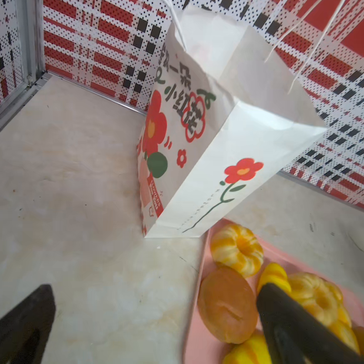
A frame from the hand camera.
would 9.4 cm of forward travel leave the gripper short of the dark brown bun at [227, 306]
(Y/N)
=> Y
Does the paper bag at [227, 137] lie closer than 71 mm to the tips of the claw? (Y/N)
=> N
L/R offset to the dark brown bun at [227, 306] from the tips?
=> Best guess: 10.2 cm to the right.
